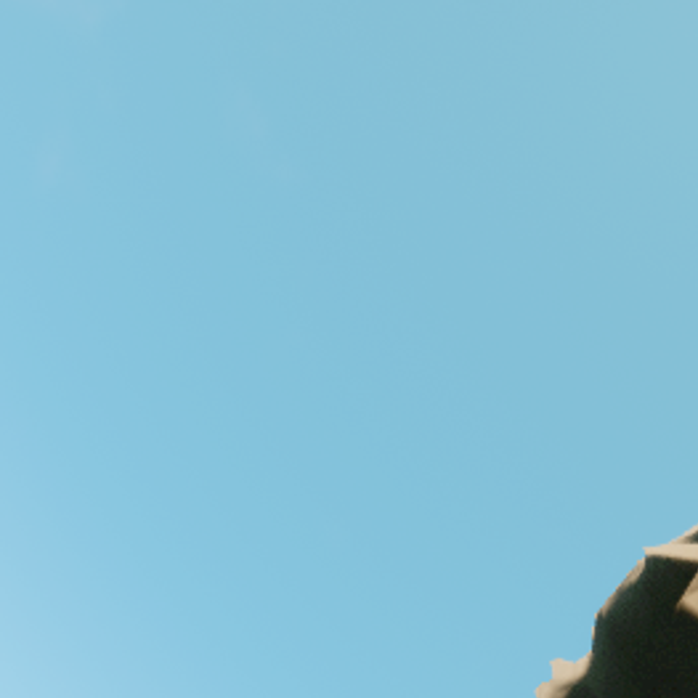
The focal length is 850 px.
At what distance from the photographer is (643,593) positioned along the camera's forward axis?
17369mm

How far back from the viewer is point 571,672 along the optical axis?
2217 cm

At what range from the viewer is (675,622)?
1554 cm

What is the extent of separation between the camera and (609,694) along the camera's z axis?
18259mm

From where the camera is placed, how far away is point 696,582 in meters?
15.8
